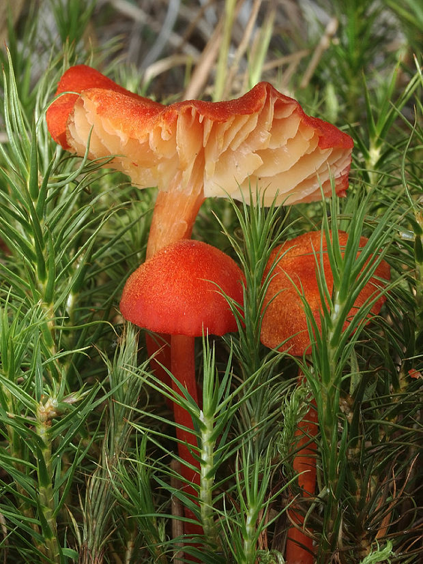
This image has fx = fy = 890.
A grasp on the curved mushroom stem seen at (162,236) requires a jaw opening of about 0.6 centimeters.
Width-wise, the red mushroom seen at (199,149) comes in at 4.2 centimeters.
